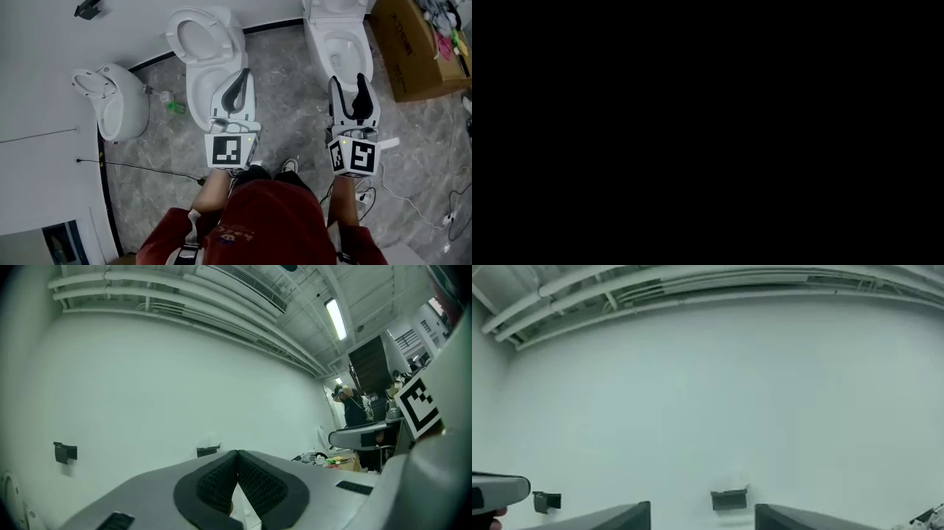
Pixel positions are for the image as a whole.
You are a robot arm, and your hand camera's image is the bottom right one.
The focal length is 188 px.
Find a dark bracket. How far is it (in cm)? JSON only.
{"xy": [729, 497], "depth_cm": 96.4}
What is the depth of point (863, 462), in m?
0.927
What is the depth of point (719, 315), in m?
1.502
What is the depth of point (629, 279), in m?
1.295
